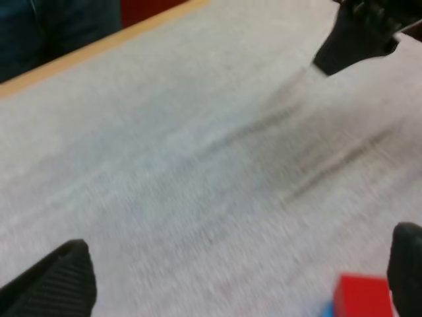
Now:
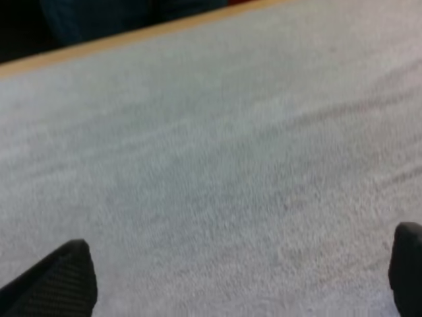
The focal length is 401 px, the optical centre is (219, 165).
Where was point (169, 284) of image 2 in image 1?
out of view
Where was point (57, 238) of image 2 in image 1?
out of view
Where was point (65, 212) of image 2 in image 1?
out of view
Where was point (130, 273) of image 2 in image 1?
out of view
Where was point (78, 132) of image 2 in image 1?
out of view
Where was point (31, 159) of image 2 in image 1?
out of view
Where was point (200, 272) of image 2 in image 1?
out of view
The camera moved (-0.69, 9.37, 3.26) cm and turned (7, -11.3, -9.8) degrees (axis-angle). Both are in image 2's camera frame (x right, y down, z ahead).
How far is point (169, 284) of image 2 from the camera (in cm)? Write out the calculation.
In image 1: out of view, so can't triangulate
Depth by eye ≈ 31.5 cm
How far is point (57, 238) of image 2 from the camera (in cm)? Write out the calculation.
In image 1: out of view, so can't triangulate
Depth by eye ≈ 34.5 cm
